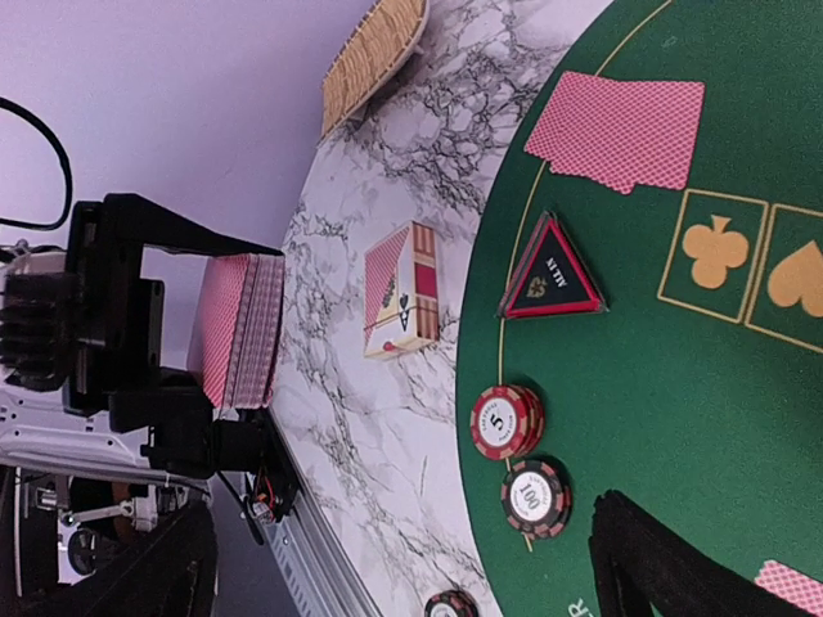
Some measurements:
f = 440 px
Q: Tell me the sideways distance I'd have to cover to line up with the triangular marker. Tell me briefly.
A: Approximately 8.1 cm to the right.
Q: Along the direction of approach, how far does the triangular marker lie ahead of the tips? Tell me briefly.
A: Around 14.8 cm to go.
